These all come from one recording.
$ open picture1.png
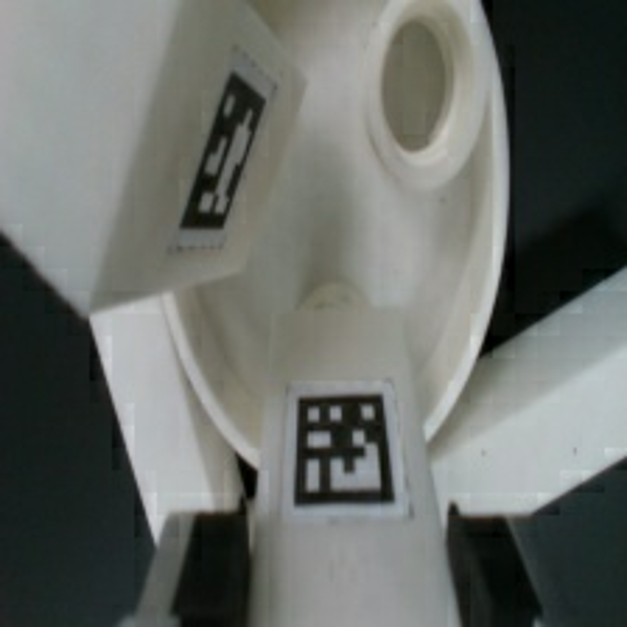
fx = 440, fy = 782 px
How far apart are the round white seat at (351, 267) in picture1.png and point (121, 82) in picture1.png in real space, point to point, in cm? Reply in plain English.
Point (121, 82) in picture1.png lies at a distance from the round white seat at (351, 267) in picture1.png of about 9.9 centimetres.

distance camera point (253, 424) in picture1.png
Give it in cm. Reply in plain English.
From the lens, point (253, 424) in picture1.png is about 14.6 centimetres away.

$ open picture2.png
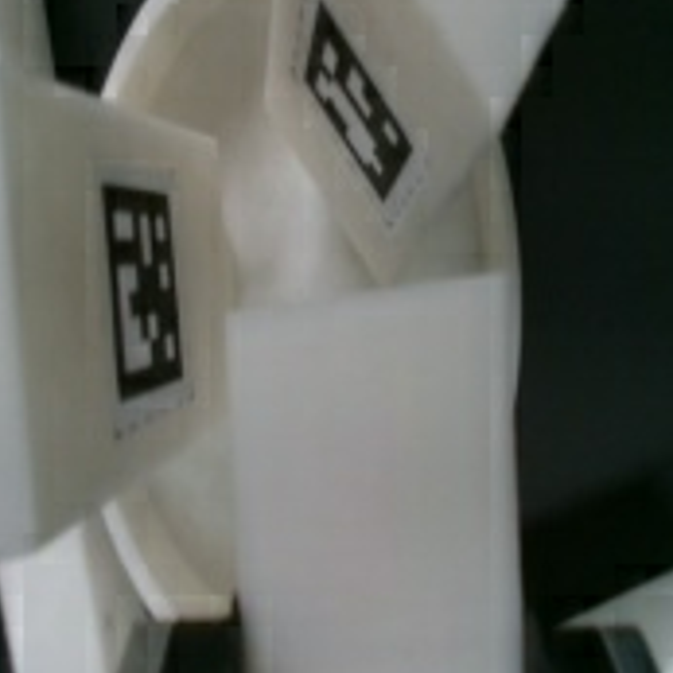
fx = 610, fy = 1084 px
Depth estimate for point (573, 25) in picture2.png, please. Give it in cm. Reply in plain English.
The range from the camera to point (573, 25) in picture2.png is 16.5 centimetres.

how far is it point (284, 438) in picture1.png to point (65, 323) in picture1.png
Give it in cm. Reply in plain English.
A string stretched from point (284, 438) in picture1.png to point (65, 323) in picture1.png would measure 11.3 centimetres.

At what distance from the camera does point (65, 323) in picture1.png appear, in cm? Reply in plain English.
From the lens, point (65, 323) in picture1.png is about 16.3 centimetres away.

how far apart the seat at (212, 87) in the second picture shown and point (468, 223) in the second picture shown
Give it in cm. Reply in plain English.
The distance separating the seat at (212, 87) in the second picture shown and point (468, 223) in the second picture shown is roughly 6.8 centimetres.

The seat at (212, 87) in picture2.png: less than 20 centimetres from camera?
Yes.

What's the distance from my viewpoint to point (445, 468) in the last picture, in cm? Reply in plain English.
Relative to the camera, point (445, 468) in the last picture sits at a depth of 8.1 centimetres.

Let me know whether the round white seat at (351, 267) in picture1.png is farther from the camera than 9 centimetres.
Yes.

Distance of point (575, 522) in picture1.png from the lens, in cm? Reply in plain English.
The camera depth at point (575, 522) in picture1.png is 17.5 centimetres.

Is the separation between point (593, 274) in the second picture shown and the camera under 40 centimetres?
Yes.

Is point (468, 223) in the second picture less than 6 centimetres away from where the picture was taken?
No.

